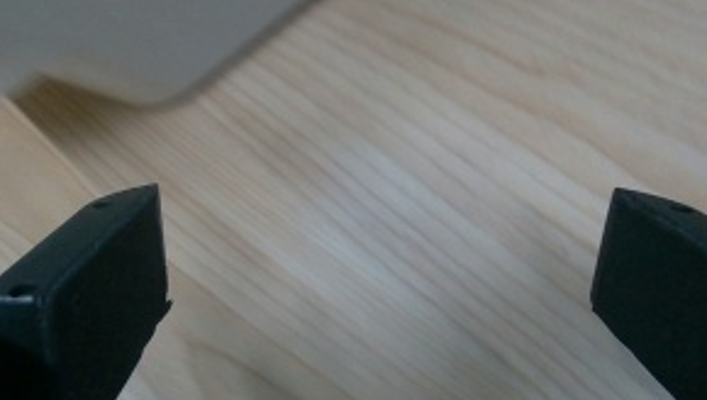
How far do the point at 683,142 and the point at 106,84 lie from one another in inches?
6.29

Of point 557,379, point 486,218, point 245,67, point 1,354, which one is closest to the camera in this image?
point 1,354

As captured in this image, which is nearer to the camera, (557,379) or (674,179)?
(557,379)

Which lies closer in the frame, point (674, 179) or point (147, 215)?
point (147, 215)

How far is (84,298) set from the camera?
0.063 m

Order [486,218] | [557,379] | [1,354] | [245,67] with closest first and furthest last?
[1,354] < [557,379] < [486,218] < [245,67]

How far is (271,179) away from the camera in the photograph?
5.79 inches

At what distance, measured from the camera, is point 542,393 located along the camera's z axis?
118mm

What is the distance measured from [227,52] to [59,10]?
5.8cm

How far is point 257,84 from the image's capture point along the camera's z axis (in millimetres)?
166

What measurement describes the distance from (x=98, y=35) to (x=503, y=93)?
114mm

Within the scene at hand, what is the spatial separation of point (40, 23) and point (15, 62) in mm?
10

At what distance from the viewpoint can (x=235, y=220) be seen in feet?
0.460

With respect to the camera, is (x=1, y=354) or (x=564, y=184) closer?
(x=1, y=354)

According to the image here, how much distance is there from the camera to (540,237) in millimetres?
137

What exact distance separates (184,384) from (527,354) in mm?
78

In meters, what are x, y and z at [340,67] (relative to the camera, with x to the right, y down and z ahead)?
(-0.005, -0.043, 0.169)

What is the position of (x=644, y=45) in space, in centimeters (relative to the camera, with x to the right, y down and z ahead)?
(9.3, -5.0, 17.3)

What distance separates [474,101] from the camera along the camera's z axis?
0.529 feet

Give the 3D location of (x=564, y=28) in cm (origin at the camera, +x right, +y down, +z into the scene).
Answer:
(6.9, -5.7, 17.8)

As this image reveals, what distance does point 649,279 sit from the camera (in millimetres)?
77

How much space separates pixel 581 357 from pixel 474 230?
0.125ft

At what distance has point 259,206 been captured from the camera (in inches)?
5.61
